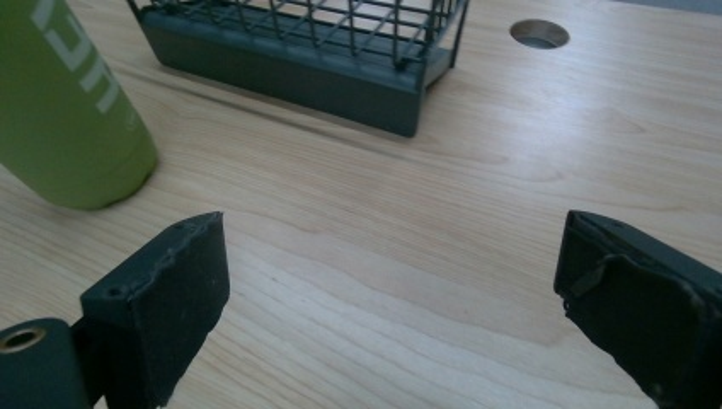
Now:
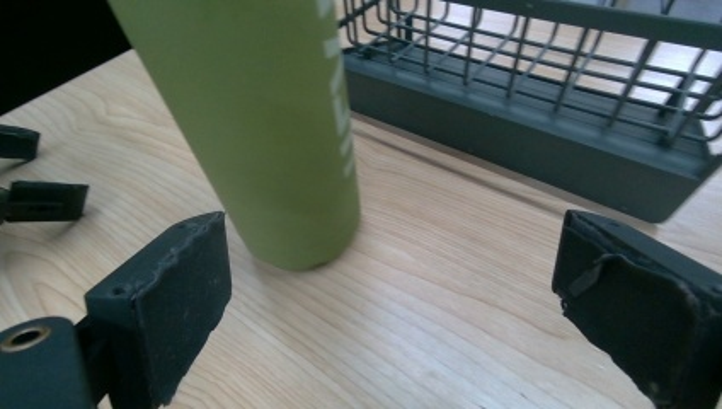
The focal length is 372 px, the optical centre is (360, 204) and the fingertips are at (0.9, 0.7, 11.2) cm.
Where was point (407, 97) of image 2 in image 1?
[206, 48]
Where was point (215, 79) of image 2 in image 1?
out of view
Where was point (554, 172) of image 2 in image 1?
[333, 103]
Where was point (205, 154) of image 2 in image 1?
out of view
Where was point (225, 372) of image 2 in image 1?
[11, 303]
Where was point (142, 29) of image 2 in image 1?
out of view
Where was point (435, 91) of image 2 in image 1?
[226, 39]
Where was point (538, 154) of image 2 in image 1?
[316, 88]
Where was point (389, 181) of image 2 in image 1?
[194, 126]
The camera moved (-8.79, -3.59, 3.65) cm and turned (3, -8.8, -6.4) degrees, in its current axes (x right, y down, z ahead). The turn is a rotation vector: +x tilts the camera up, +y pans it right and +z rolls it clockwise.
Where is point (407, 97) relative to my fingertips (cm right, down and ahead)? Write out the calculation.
Match in image 1: (206, 48)
Lens distortion: small
Without the rotation = (206, 48) rotated by (-3, 8.8, 6.4) degrees = (287, 65)
Parallax in x = 287 - 407 = -120 px
Pixels from centre = 287 - 360 = -73 px
Depth = (focal length * move right - pixels from centre * move ahead) / parallax = (372 * (-8.79) - (-73) * 3.65) / (-120) = (-3269.88 - (-266.45)) / (-120) = -3003.43 / (-120) = 25.0 cm
Right of the camera = (x - centre x) * depth / focal length = (407 - 360) * 25.0 / 372 = 3.2 cm
Down from the camera = (y - centre y) * depth / focal length = (97 - 204) * 25.0 / 372 = -7.2 cm
Offset = (right, down, depth) - fingertips = (3.2, -7.2, 25.0) - (0.9, 0.7, 11.2) = (2.3, -7.9, 13.8) cm
Would closing now pinch that exact spot? no
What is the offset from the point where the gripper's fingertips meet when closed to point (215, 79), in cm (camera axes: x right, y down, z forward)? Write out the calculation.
Match in image 1: out of view, so can't triangulate
Depth by eye ~ 11.2 cm
Right of the camera = (x - centre x) * depth / focal length = (215 - 360) * 11.2 / 372 = -4.4 cm
Down from the camera = (y - centre y) * depth / focal length = (79 - 204) * 11.2 / 372 = -3.8 cm
Offset = (right, down, depth) - fingertips = (-4.4, -3.8, 11.2) - (0.9, 0.7, 11.2) = (-5.3, -4.5, 0.0) cm
Would closing now pinch that exact spot? no
